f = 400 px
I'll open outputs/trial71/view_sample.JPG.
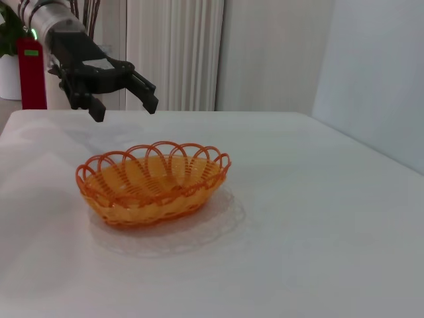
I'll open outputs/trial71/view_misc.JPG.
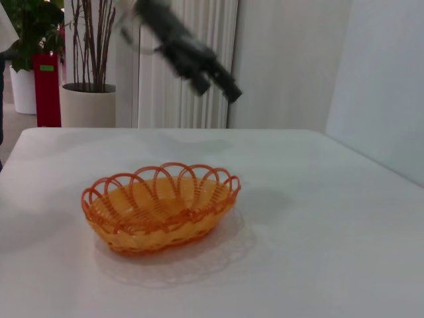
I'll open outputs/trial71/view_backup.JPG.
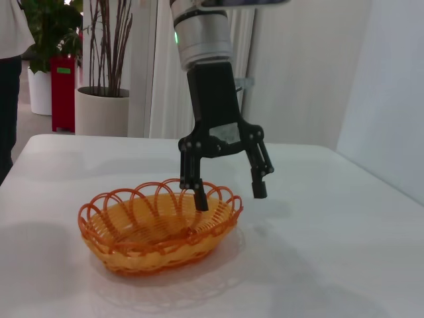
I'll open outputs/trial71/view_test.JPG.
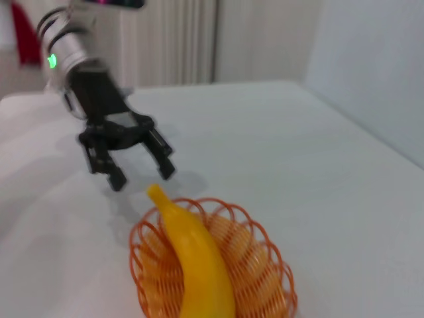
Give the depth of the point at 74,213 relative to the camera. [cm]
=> 44.9 cm
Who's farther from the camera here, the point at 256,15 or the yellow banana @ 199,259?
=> the point at 256,15
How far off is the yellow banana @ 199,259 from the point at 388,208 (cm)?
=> 27.5 cm
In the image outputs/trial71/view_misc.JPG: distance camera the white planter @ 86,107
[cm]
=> 206.3 cm
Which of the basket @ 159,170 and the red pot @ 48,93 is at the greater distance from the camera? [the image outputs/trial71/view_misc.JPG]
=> the red pot
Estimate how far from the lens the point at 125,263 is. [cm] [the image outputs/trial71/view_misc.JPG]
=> 35.8 cm
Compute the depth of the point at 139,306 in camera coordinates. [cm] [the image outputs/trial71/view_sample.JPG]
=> 28.9 cm
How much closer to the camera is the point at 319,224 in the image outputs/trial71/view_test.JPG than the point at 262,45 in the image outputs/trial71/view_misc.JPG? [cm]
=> 89.2 cm
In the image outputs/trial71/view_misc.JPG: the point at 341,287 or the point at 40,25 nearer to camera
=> the point at 341,287
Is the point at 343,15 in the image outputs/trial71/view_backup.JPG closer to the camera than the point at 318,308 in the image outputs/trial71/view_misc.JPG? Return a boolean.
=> false
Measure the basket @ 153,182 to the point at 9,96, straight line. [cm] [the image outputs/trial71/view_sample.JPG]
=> 285.6 cm
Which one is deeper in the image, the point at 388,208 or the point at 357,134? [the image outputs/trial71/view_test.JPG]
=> the point at 357,134
